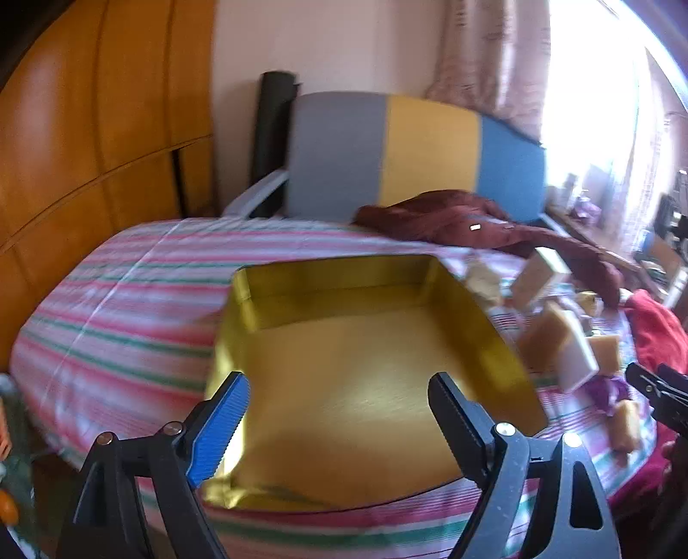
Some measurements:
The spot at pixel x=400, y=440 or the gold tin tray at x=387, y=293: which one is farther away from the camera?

the gold tin tray at x=387, y=293

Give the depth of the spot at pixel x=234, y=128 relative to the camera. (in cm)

107.8 centimetres

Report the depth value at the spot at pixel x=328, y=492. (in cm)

17.0 centimetres

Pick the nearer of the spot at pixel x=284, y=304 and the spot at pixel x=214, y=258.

the spot at pixel x=284, y=304

